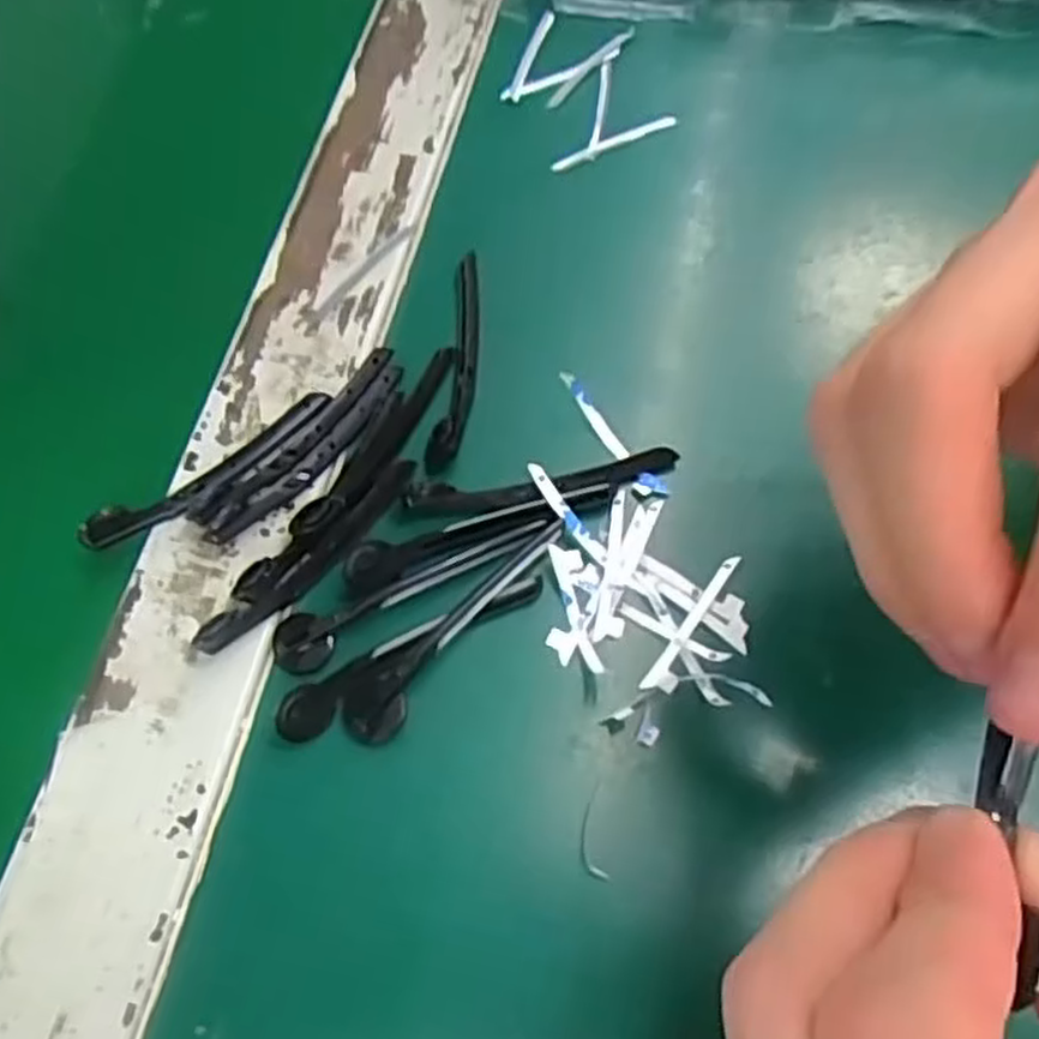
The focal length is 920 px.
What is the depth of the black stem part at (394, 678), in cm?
22.2
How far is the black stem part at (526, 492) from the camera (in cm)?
24.0
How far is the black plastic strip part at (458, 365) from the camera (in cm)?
25.5
